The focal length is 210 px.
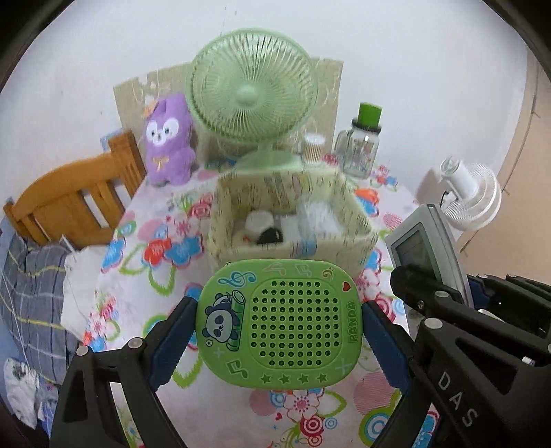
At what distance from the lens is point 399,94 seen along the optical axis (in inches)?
17.22

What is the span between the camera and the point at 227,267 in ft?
0.384

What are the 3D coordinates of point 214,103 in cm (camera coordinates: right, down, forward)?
(-9.9, -21.5, 26.8)

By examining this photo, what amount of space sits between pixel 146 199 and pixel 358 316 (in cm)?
50.5

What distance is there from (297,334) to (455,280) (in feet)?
0.285

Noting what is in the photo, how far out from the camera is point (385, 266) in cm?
31.8

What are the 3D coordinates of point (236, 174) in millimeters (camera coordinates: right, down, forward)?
(-63, -101, 306)

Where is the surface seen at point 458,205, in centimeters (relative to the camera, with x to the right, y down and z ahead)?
(65.5, -13.0, 55.6)

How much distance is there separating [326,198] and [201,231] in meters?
0.228

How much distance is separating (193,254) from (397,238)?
30.2 cm

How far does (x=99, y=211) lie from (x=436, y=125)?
4.092ft

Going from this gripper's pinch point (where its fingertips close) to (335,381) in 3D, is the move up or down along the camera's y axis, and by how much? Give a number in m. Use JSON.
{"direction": "down", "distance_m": 0.038}

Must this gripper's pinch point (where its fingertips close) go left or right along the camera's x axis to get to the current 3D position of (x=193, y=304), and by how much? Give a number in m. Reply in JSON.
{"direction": "left", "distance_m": 0.045}

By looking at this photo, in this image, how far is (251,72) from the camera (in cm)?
22.8

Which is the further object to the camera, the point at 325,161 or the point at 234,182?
the point at 325,161

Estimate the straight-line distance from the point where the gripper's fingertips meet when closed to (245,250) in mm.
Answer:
90

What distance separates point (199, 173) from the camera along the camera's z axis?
49.7 centimetres

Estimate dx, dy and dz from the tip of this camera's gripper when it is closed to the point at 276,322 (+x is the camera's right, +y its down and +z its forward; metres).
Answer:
(-0.001, 0.007, -0.027)

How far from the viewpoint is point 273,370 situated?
92mm

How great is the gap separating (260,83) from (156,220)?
0.321m

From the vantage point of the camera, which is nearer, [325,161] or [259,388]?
[259,388]

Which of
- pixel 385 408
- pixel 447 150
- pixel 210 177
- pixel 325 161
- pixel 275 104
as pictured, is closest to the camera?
pixel 385 408

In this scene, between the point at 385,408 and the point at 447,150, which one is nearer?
the point at 385,408

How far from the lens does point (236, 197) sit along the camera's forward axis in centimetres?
33.2

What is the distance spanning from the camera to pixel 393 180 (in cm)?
50.0

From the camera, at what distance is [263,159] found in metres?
0.454

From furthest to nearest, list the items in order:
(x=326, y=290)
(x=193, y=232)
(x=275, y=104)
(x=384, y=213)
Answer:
(x=384, y=213) > (x=193, y=232) > (x=275, y=104) > (x=326, y=290)
